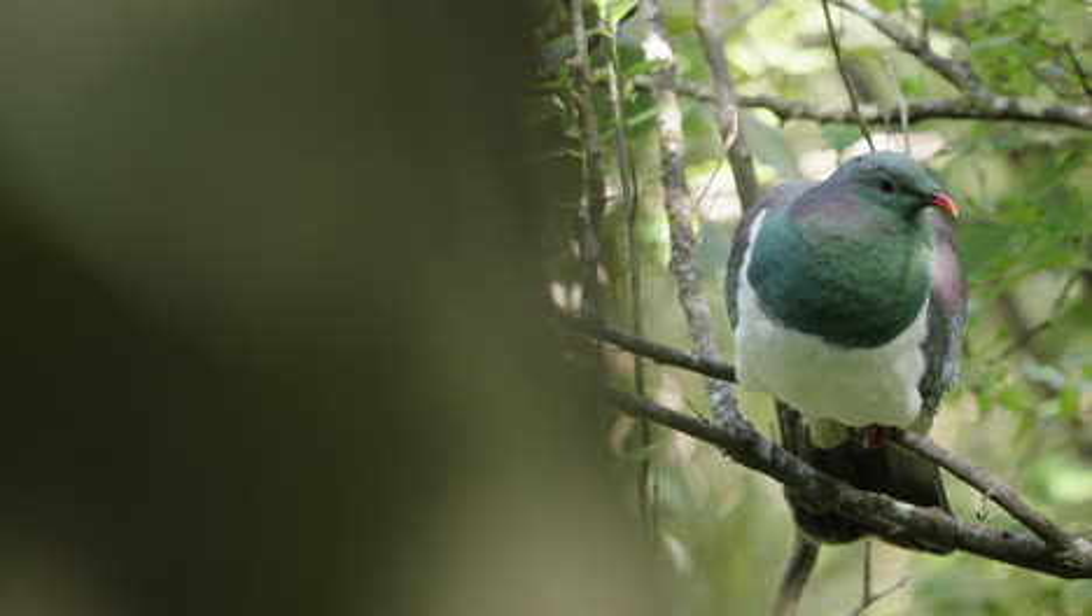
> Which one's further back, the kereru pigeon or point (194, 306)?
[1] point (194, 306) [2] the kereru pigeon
[2]
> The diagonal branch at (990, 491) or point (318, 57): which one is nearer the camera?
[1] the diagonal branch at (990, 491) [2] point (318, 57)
[2]
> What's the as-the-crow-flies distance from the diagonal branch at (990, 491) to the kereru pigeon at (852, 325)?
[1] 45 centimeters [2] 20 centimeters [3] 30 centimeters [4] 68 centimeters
[2]
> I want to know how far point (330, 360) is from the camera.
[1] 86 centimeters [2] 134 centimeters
[1]
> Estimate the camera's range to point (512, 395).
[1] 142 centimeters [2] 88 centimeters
[2]
